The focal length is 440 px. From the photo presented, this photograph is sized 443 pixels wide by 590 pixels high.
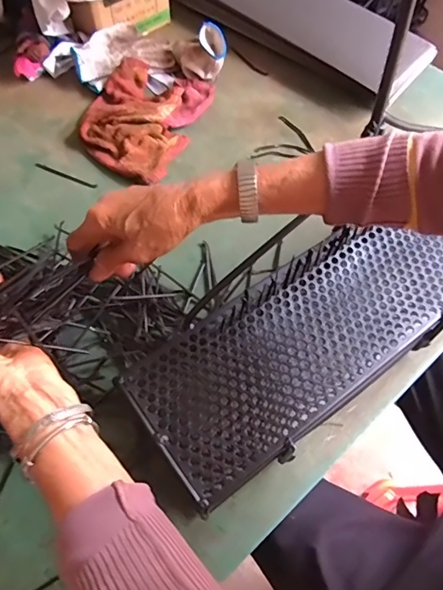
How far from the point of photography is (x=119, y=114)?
0.686m

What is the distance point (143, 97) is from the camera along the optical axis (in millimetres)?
741

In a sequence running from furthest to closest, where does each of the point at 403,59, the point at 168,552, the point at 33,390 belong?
1. the point at 403,59
2. the point at 33,390
3. the point at 168,552

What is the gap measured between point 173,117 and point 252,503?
568 mm

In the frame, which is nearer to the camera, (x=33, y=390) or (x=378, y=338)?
(x=33, y=390)

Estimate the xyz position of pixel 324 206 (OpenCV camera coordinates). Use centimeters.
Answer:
(8.0, -6.9, 34.2)

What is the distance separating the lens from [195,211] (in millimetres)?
352

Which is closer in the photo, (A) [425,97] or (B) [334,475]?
(A) [425,97]

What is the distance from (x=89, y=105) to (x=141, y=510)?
2.164 feet

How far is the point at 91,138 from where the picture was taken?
2.207ft

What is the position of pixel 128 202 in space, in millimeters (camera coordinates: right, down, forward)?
(-76, -76, 362)

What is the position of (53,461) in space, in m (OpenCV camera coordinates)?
(-0.114, 0.113, 0.300)

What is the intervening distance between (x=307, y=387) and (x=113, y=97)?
0.579 metres

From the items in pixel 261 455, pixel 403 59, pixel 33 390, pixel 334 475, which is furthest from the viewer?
pixel 334 475

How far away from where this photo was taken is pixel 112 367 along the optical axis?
1.651 feet

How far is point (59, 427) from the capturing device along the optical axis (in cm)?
31.4

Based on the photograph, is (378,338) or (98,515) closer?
(98,515)

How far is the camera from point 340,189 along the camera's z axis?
0.331 m

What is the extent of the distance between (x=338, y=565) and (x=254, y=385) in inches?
8.74

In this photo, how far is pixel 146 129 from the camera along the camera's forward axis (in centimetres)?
67.2

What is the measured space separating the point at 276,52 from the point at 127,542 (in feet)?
2.665

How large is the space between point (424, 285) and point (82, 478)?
0.380m

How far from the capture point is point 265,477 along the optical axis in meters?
0.450
